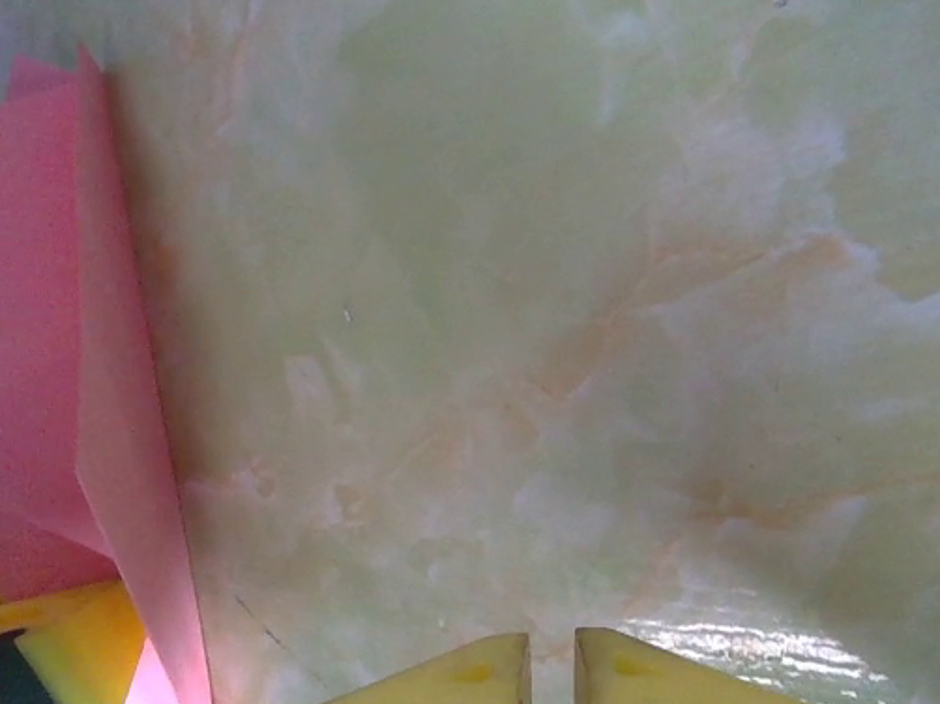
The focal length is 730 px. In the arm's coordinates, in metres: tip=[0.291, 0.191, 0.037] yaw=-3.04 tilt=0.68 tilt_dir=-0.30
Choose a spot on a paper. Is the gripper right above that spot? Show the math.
Paper: pixel (53, 463)
Where the gripper would land: (650, 589)
Gap right in the image ≈ -0.150 m
Gap up in the image ≈ 0.003 m
Image right, in the arm's axes = (cos(yaw), sin(yaw)) = (cos(-3.04), sin(-3.04)) = (-0.995, -0.101)
Image up, in the arm's axes = (-sin(yaw), cos(yaw)) = (0.101, -0.995)
Move = gap right * image right + gap up * image up = -0.150 * (-0.995, -0.101) + 0.003 * (0.101, -0.995) = (0.150, 0.012) m
New position = tip + move = (0.291, 0.191) + (0.150, 0.012) = (0.441, 0.203) m
Length of the move = sqrt(0.150^2 + 0.012^2) = 0.150 m
Lined up (within 0.02 m)? 0.150 >= 0.02, so no
